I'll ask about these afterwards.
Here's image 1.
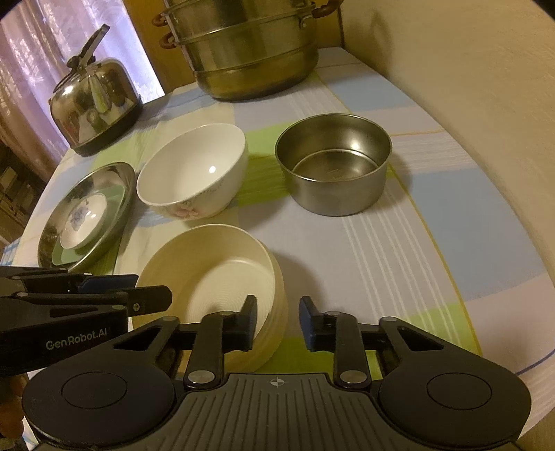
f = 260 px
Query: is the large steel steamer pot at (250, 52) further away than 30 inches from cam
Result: nope
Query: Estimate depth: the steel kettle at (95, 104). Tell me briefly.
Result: Somewhere near 15.3 inches.
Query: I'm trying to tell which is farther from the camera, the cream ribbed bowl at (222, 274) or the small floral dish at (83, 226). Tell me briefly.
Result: That would be the small floral dish.
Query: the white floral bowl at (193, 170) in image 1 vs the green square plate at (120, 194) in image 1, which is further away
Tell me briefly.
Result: I'd go with the green square plate.
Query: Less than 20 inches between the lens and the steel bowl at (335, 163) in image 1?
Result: yep
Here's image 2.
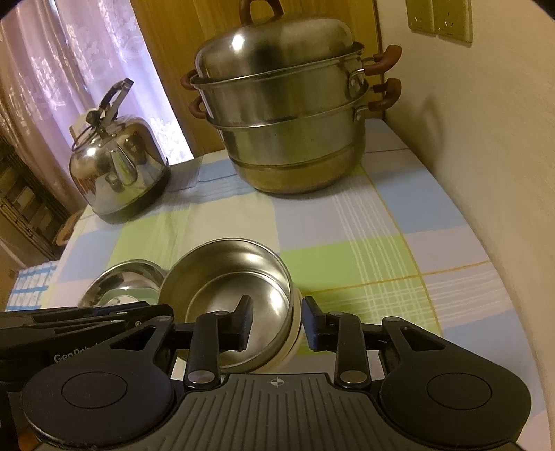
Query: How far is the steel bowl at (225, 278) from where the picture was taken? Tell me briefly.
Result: It's 8.1 inches away.
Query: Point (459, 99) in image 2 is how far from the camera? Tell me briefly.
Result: About 10.4 inches from the camera.
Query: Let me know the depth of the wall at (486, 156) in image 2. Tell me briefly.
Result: About 9.7 inches.
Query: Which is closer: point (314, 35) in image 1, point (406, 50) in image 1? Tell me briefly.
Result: Point (406, 50) in image 1 is closer.
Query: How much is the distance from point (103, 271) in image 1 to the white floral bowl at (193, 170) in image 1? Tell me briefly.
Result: Just about 6.6 inches.
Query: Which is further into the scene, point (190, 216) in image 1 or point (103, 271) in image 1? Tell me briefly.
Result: Point (103, 271) in image 1 is further away.
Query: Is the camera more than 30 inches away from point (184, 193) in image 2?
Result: nope
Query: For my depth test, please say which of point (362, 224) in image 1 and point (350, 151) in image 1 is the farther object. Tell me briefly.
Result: Point (350, 151) in image 1 sits farther back.
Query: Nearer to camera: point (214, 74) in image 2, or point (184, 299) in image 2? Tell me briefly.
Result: Closer: point (184, 299) in image 2
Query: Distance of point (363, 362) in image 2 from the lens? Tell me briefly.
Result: About 2.5 inches.
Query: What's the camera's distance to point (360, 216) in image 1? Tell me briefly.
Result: Depth: 9.2 inches.
